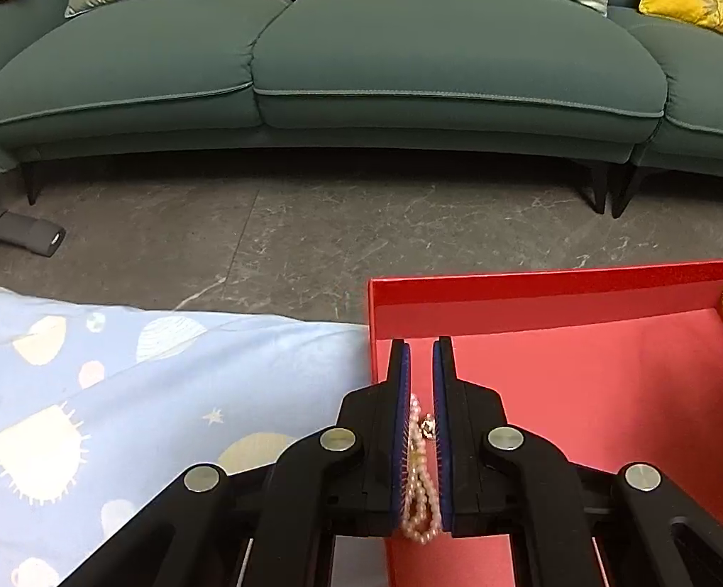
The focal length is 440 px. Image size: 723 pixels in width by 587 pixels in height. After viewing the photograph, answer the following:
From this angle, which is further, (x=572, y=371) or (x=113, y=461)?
(x=572, y=371)

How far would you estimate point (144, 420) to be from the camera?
0.204m

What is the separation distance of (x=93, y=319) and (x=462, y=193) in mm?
805

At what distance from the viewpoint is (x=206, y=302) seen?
749mm

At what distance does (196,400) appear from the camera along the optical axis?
21.2 cm

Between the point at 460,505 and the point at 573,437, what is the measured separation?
16.1 cm

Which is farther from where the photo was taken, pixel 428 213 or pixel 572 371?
pixel 428 213

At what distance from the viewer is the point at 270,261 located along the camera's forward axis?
803 millimetres

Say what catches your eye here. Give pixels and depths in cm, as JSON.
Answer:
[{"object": "patterned cloth", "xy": [68, 407], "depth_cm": 20.2}]

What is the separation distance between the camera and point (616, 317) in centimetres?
22.8

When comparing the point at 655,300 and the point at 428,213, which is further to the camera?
the point at 428,213

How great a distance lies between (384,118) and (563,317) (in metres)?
0.512

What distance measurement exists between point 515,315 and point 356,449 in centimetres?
16.6

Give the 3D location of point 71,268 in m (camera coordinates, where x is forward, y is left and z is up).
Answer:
(0.804, 0.634, 0.034)

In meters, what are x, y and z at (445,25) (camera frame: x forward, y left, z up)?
(0.604, -0.124, 0.431)

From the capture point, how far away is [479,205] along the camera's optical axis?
2.900 feet

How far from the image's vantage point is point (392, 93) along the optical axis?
0.604 m

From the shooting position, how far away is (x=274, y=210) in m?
0.890
